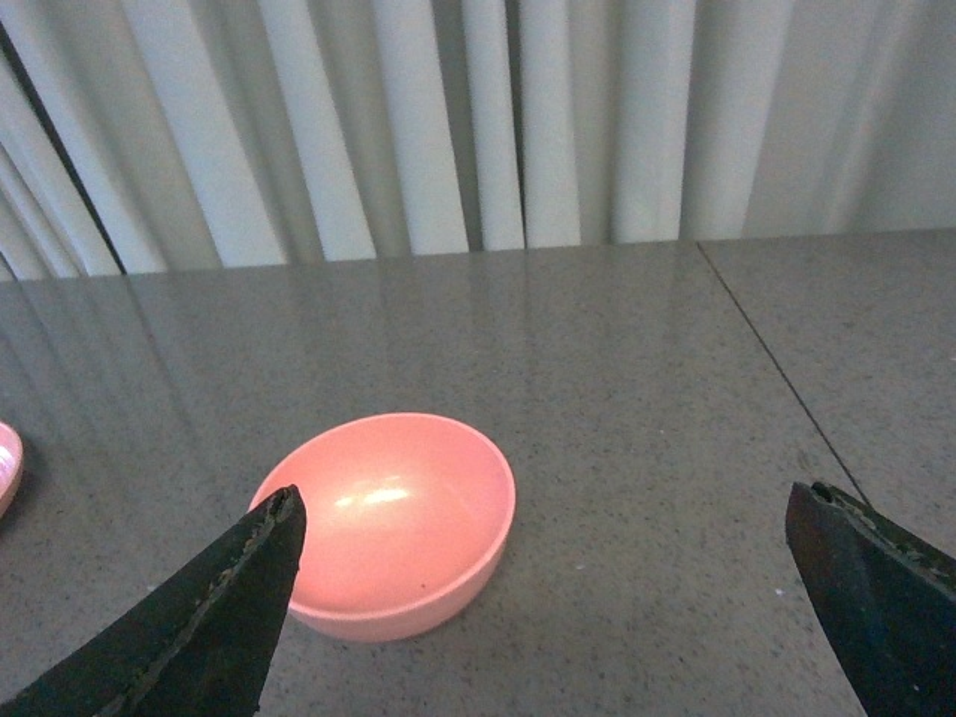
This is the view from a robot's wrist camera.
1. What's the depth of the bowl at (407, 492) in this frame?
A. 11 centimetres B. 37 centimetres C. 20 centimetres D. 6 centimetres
B.
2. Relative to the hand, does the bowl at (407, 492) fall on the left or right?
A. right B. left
B.
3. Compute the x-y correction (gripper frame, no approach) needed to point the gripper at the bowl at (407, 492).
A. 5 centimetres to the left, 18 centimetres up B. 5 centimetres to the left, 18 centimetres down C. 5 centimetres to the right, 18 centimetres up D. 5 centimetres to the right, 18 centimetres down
B.
